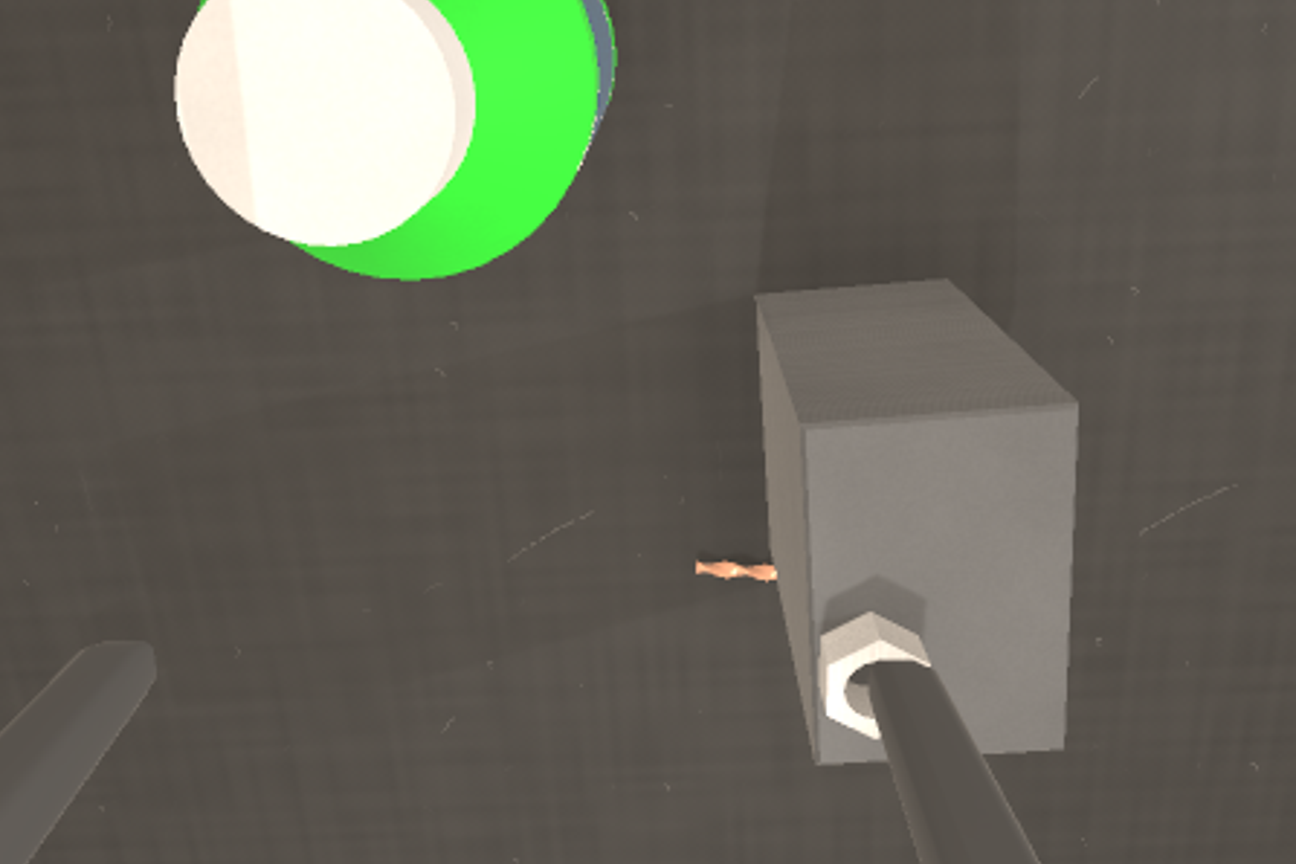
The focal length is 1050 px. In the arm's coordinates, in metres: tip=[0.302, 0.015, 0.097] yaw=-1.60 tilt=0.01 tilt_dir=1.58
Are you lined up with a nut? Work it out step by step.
Nut: pixel (853, 650)
Going straight down, the gripper lands at: (600, 266)
Gap right in the image ≈ 0.045 m
Gap up in the image ≈ -0.040 m
Image right, in the arm's axes = (cos(yaw), sin(yaw)) = (cos(-1.60), sin(-1.60)) = (-0.029, -1.000)
Image up, in the arm's axes = (-sin(yaw), cos(yaw)) = (1.000, -0.029)
Move = gap right · image right + gap up · image up = 0.045 · (-0.029, -1.000) + (-0.040) · (1.000, -0.029) = (-0.041, -0.044) m
Target = tip + move = (0.302, 0.015) + (-0.041, -0.044) = (0.261, -0.029) m
Length of the move = √((-0.041)² + (-0.044)²) = 0.060 m
Lined up (within 0.02 m)? 0.060 ≥ 0.02, so no
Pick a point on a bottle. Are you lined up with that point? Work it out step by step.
Bottle: pixel (384, 79)
Going straight down, the gripper lands at: (600, 266)
Gap right in the image ≈ -0.018 m
Gap up in the image ≈ 0.047 m
Image right, in the arm's axes = (cos(yaw), sin(yaw)) = (cos(-1.60), sin(-1.60)) = (-0.029, -1.000)
Image up, in the arm's axes = (-sin(yaw), cos(yaw)) = (1.000, -0.029)
Move = gap right · image right + gap up · image up = -0.018 · (-0.029, -1.000) + 0.047 · (1.000, -0.029) = (0.048, 0.017) m
Target = tip + move = (0.302, 0.015) + (0.048, 0.017) = (0.350, 0.032) m
Length of the move = √(0.048² + 0.017²) = 0.051 m
Lined up (within 0.02 m)? 0.051 ≥ 0.02, so no
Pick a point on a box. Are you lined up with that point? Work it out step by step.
Box: pixel (920, 500)
Going straight down, the gripper lands at: (600, 266)
Gap right in the image ≈ 0.055 m
Gap up in the image ≈ -0.017 m
Image right, in the arm's axes = (cos(yaw), sin(yaw)) = (cos(-1.60), sin(-1.60)) = (-0.029, -1.000)
Image up, in the arm's axes = (-sin(yaw), cos(yaw)) = (1.000, -0.029)
Move = gap right · image right + gap up · image up = 0.055 · (-0.029, -1.000) + (-0.017) · (1.000, -0.029) = (-0.019, -0.055) m
Target = tip + move = (0.302, 0.015) + (-0.019, -0.055) = (0.283, -0.040) m
Length of the move = √((-0.019)² + (-0.055)²) = 0.058 m
Lined up (within 0.02 m)? 0.058 ≥ 0.02, so no
